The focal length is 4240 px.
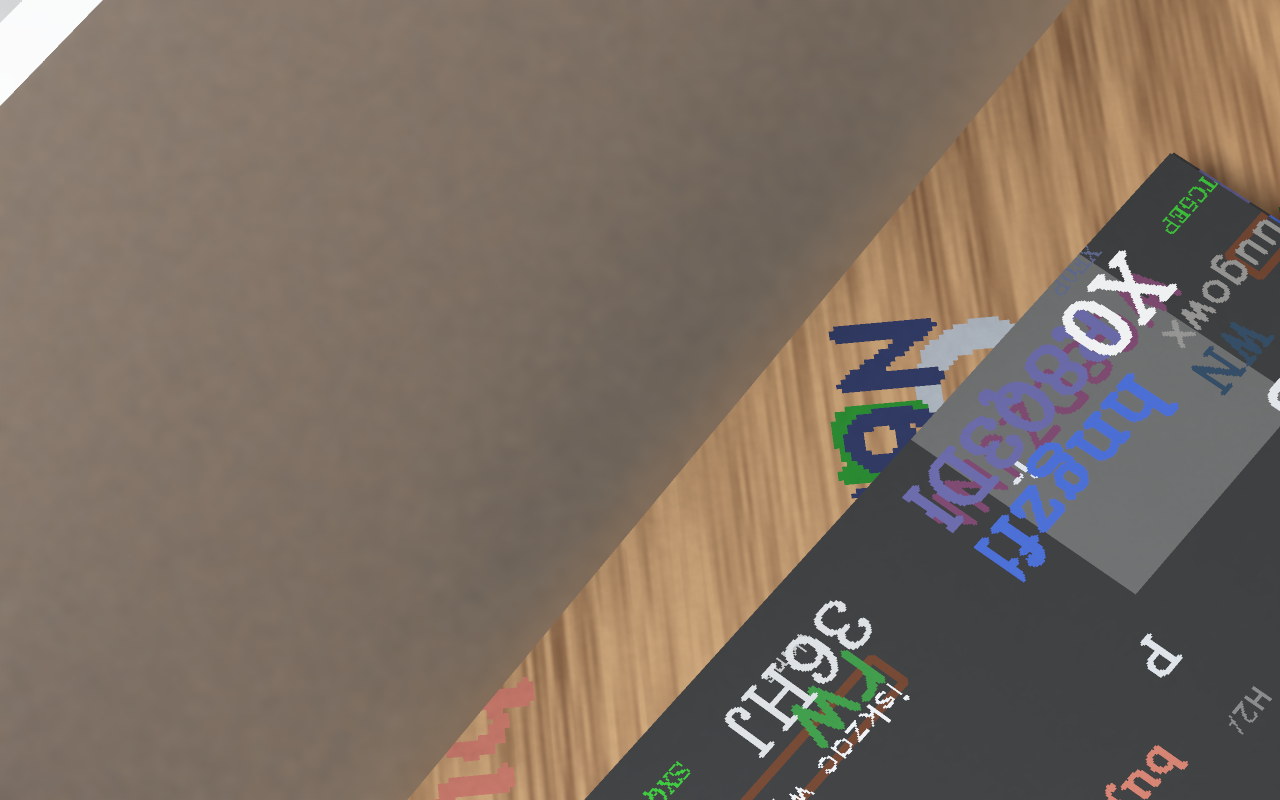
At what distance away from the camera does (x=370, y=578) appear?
54.0cm

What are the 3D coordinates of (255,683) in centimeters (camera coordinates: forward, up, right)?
(52.6, -3.5, -4.8)

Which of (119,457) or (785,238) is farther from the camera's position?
(785,238)

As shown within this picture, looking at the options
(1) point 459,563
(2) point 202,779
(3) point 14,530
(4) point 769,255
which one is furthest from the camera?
(4) point 769,255

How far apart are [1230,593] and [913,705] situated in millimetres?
48

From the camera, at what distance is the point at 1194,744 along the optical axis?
582 mm

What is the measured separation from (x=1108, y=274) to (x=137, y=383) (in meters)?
0.210

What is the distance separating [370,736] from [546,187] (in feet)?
0.300

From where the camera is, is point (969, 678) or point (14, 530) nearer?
point (14, 530)

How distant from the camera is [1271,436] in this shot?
607 millimetres

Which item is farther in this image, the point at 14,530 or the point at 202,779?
the point at 202,779

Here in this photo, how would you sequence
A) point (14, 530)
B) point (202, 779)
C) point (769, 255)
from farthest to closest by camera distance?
1. point (769, 255)
2. point (202, 779)
3. point (14, 530)

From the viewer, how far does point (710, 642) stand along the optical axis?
0.611 m

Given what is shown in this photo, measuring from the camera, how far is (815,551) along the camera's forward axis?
599mm

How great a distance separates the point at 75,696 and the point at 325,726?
7.8 centimetres

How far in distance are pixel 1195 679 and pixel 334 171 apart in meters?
0.177

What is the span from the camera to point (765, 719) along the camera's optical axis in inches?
23.05

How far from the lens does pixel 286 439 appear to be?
1.617 feet

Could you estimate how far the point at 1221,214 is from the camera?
24.64 inches

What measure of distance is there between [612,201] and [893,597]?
0.277 ft

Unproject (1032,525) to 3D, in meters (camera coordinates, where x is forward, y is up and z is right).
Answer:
(0.600, -0.018, 0.056)

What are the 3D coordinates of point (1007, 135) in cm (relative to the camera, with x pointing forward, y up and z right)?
(65.4, 4.1, 5.7)

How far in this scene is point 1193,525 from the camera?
60.0cm
